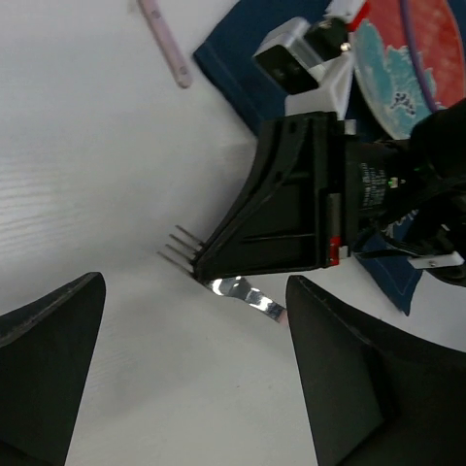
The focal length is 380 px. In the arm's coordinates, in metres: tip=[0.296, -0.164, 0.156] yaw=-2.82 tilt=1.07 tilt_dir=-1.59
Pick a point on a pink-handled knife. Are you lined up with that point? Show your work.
Pink-handled knife: pixel (162, 34)
Going straight down, the gripper lands at: (99, 278)
Offset right in the picture ≈ 0.039 m
Offset up in the picture ≈ 0.188 m
Picture right, in the arm's axes = (cos(yaw), sin(yaw)) = (cos(-2.82), sin(-2.82)) = (-0.949, -0.316)
Picture up, in the arm's axes = (-sin(yaw), cos(yaw)) = (0.316, -0.949)
Move = offset right × picture right + offset up × picture up = 0.039 × (-0.949, -0.316) + 0.188 × (0.316, -0.949) = (0.022, -0.191) m
Target = tip + move = (0.296, -0.164) + (0.022, -0.191) = (0.318, -0.355) m
Length of the move = √(0.022² + (-0.191)²) = 0.192 m
Lined up (within 0.02 m)? 0.192 ≥ 0.02, so no
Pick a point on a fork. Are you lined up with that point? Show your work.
Fork: pixel (236, 286)
Going straight down, the gripper lands at: (99, 278)
Offset right in the picture ≈ 0.114 m
Offset up in the picture ≈ -0.007 m
Picture right, in the arm's axes = (cos(yaw), sin(yaw)) = (cos(-2.82), sin(-2.82)) = (-0.949, -0.316)
Picture up, in the arm's axes = (-sin(yaw), cos(yaw)) = (0.316, -0.949)
Move = offset right × picture right + offset up × picture up = 0.114 × (-0.949, -0.316) + (-0.007) × (0.316, -0.949) = (-0.110, -0.029) m
Target = tip + move = (0.296, -0.164) + (-0.110, -0.029) = (0.186, -0.193) m
Length of the move = √((-0.110)² + (-0.029)²) = 0.114 m
Lined up (within 0.02 m)? 0.114 ≥ 0.02, so no
